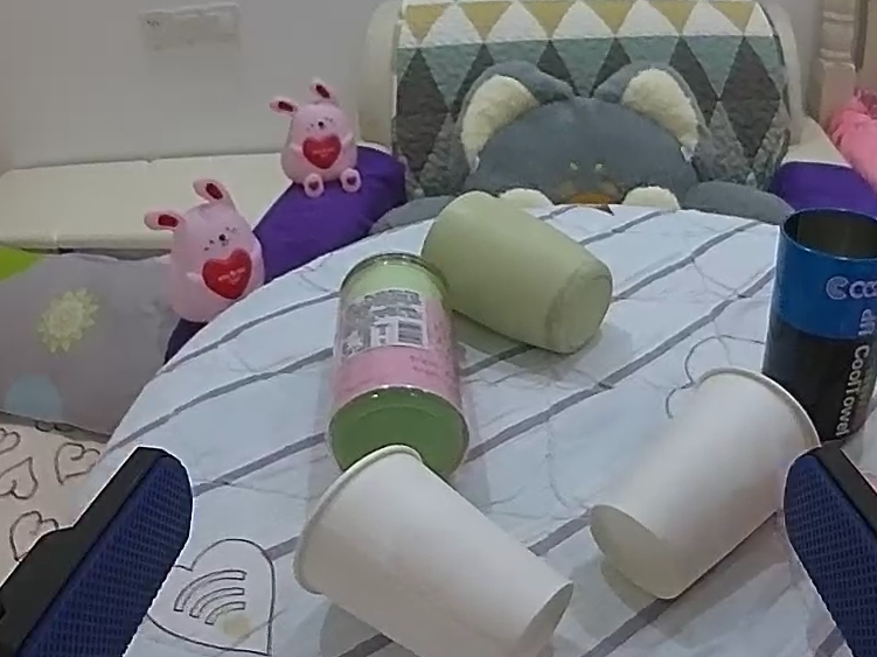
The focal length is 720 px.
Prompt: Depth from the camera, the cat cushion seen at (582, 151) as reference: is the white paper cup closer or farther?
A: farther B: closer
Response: B

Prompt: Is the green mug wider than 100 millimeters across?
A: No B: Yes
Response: A

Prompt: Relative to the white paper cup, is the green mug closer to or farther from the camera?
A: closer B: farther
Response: B

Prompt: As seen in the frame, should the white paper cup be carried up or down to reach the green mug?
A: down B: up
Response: B

